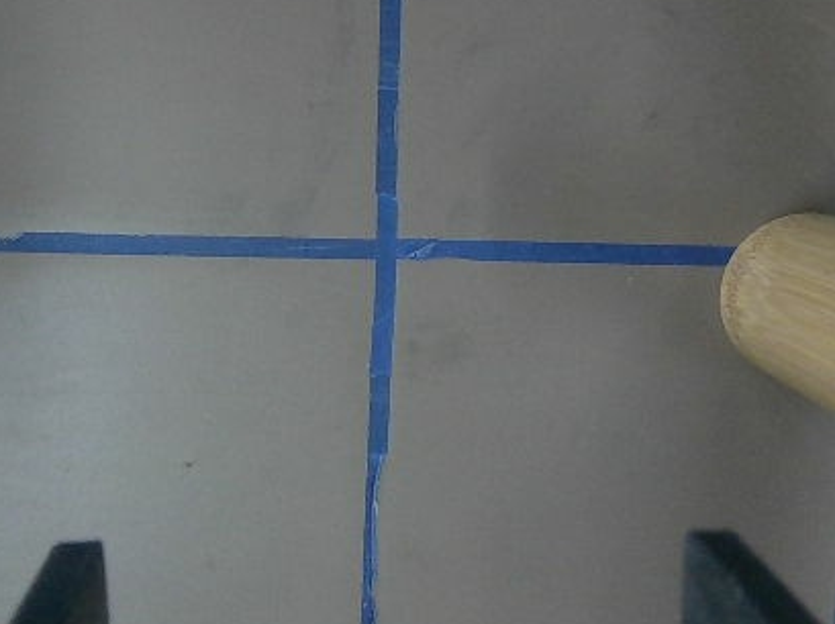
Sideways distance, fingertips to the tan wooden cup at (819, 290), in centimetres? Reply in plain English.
The left/right displacement of the tan wooden cup at (819, 290) relative to the tool tip is 18.5cm to the right.
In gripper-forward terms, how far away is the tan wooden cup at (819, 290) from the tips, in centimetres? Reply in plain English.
The fingertips would come level with the tan wooden cup at (819, 290) after a forward move of 21.3cm.
